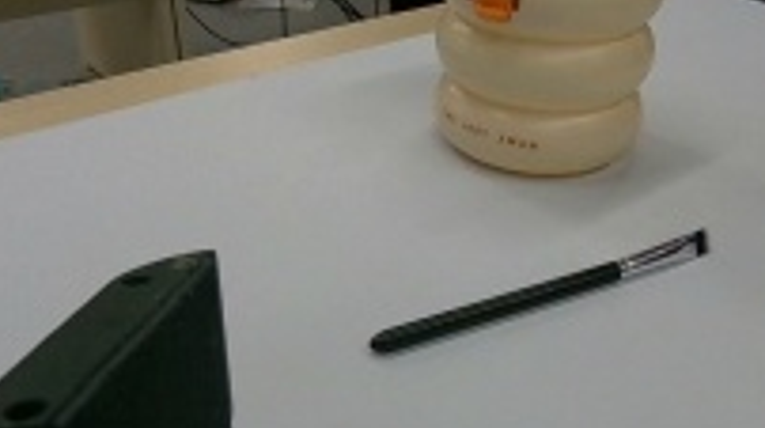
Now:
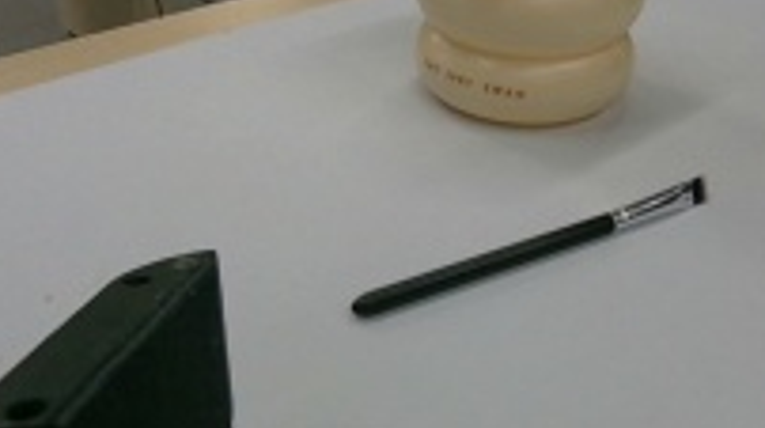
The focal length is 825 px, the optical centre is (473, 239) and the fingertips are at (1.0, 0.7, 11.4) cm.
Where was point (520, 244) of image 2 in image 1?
[530, 289]
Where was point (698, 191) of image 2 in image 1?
[700, 243]
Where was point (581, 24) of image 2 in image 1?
[592, 82]
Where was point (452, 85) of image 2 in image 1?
[468, 135]
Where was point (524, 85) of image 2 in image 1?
[537, 137]
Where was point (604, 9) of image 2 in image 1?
[614, 68]
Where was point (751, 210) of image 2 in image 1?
[751, 261]
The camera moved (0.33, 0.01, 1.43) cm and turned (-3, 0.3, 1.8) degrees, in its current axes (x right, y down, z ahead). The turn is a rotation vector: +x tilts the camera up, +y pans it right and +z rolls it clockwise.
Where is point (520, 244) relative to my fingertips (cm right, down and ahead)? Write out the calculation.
Same point in image 1: (530, 289)
Lens distortion: small
With the camera's turn undone = (530, 289) rotated by (3, -0.3, -1.8) degrees = (526, 244)
Disparity in x = 526 − 520 = 6 px, too small to triangulate
Estimated depth ≈ 29.3 cm
Right of the camera = (x − centre x) × depth ÷ focal length = (520 − 473) × 29.3 ÷ 825 = 1.7 cm
Down from the camera = (y − centre y) × depth ÷ focal length = (244 − 239) × 29.3 ÷ 825 = 0.2 cm
From the fingertips = (right, down, depth) − fingertips = (1.7, 0.2, 29.3) − (1.0, 0.7, 11.4) = (0.7, -0.5, 17.9) cm
If I closed now, would that point be between the fingertips? no
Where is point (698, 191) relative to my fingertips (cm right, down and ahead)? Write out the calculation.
Same point in image 1: (700, 243)
Lens distortion: small
With the camera's turn undone = (700, 243) rotated by (3, -0.3, -1.8) degrees = (695, 193)
Disparity in x = 695 − 698 = -3 px, too small to triangulate
Estimated depth ≈ 32.7 cm
Right of the camera = (x − centre x) × depth ÷ focal length = (698 − 473) × 32.7 ÷ 825 = 8.9 cm
Down from the camera = (y − centre y) × depth ÷ focal length = (191 − 239) × 32.7 ÷ 825 = -1.9 cm
From the fingertips = (right, down, depth) − fingertips = (8.9, -1.9, 32.7) − (1.0, 0.7, 11.4) = (7.9, -2.6, 21.3) cm
If I closed now, would that point be between the fingertips? no
